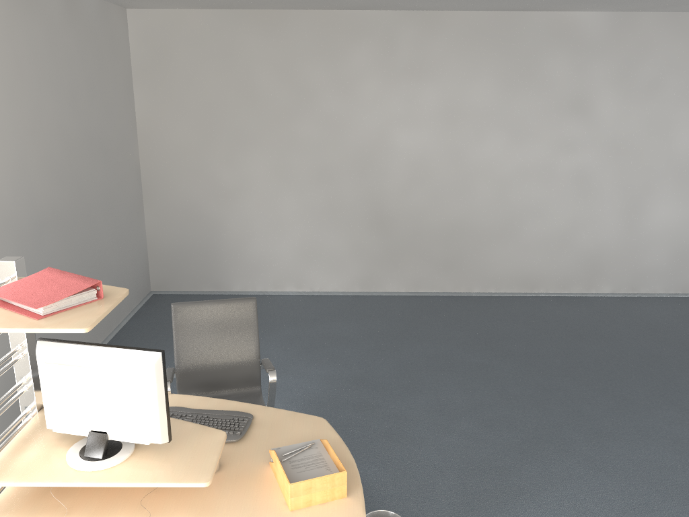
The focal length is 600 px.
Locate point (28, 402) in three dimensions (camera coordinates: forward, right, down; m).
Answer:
(2.55, -1.35, 0.62)

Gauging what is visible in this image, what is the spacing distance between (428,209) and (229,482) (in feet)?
15.0

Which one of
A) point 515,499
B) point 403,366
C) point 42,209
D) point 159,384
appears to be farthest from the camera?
point 403,366

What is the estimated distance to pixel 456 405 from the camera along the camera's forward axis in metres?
4.38

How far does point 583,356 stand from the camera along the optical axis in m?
5.21

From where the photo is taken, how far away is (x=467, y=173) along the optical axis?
6.38 m

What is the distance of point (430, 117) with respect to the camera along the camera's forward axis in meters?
6.22

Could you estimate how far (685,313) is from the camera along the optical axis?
20.5 ft

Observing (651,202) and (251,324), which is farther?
(651,202)

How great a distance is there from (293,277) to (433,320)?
1.67 m

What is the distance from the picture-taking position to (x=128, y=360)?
7.12 ft

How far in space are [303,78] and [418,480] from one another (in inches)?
164

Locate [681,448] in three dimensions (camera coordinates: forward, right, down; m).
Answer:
(3.87, 2.19, 1.23)

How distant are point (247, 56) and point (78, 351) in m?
4.52

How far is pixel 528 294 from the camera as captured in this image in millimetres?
6730

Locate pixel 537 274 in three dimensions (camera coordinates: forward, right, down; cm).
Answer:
(669, 217, 18)

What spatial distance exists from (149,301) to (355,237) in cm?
235

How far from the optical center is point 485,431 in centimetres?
406

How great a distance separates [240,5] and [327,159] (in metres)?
1.71

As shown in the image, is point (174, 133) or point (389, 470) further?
point (174, 133)

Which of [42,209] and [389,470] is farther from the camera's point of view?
[42,209]

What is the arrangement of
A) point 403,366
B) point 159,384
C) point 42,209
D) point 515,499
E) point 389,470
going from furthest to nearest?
1. point 403,366
2. point 42,209
3. point 389,470
4. point 515,499
5. point 159,384

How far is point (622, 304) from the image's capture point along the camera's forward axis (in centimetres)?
648
